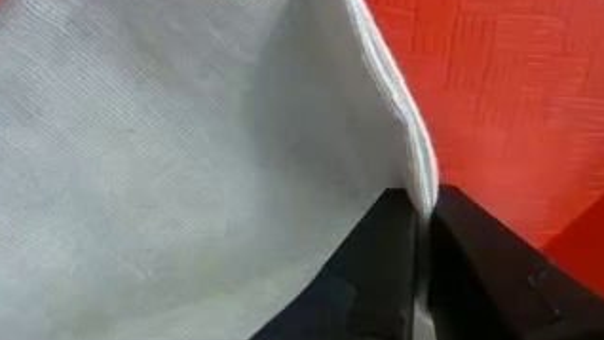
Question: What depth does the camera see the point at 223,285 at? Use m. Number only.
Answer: 0.121

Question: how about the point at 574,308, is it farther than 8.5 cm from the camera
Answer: No.

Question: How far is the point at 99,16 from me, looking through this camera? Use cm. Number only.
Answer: 9.4

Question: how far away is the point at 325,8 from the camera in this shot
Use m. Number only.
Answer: 0.099

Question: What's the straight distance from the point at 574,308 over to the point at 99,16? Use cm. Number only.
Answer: 7.6

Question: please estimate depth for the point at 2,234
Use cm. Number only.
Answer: 10.5

